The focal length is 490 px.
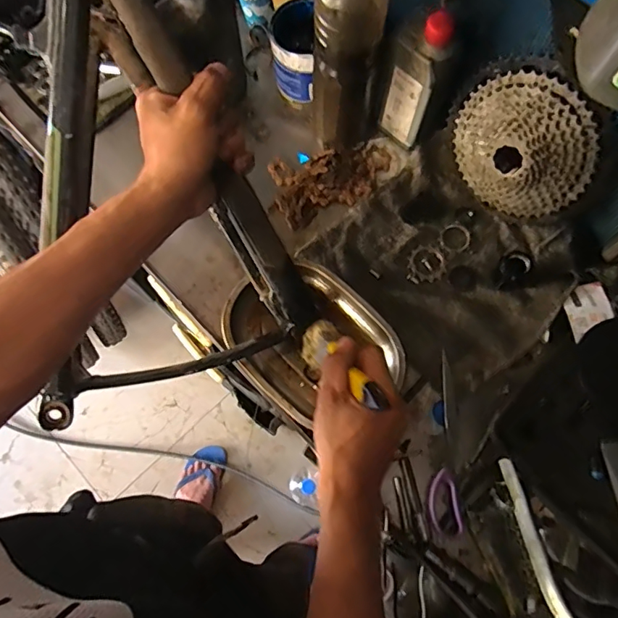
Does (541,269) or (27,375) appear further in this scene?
(541,269)

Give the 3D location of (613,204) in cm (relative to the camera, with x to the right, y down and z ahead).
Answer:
(34.3, -11.7, 55.1)

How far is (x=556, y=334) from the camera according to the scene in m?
0.568

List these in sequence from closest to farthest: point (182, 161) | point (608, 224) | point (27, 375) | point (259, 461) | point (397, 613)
point (27, 375)
point (182, 161)
point (608, 224)
point (397, 613)
point (259, 461)

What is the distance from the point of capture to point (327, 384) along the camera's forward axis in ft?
1.415

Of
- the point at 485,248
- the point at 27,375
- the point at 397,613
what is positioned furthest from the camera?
the point at 397,613

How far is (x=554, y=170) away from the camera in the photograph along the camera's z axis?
54.0cm

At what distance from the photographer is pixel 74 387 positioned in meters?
0.458

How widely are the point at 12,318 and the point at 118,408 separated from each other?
1133mm

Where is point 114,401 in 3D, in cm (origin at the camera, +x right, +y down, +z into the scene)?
(-54.9, 26.3, 139.5)

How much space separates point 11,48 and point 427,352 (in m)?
0.708

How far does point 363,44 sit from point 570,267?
34.8 cm

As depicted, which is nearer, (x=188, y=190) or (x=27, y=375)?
(x=27, y=375)

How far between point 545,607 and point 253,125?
66.3 cm

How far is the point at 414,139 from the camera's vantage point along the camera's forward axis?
65.2 centimetres

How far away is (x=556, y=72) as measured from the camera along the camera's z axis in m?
0.498

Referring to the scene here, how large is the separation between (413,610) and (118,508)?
97.2 centimetres

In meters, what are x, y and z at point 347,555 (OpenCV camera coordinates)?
(0.030, 0.193, 0.382)

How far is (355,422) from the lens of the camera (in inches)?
16.02

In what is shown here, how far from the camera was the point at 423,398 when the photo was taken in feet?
1.883

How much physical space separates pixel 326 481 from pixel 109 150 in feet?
1.840

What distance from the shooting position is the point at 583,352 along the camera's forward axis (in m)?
0.529
